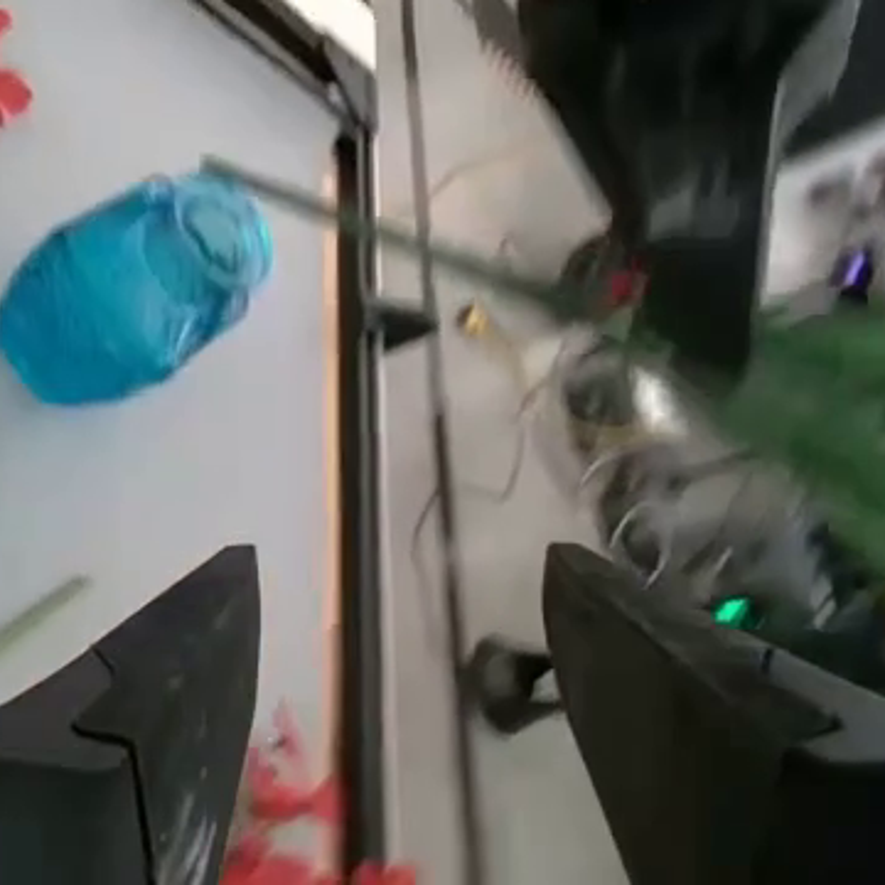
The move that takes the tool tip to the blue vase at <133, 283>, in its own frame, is 3 inches left, 0 inches up and 8 inches forward.
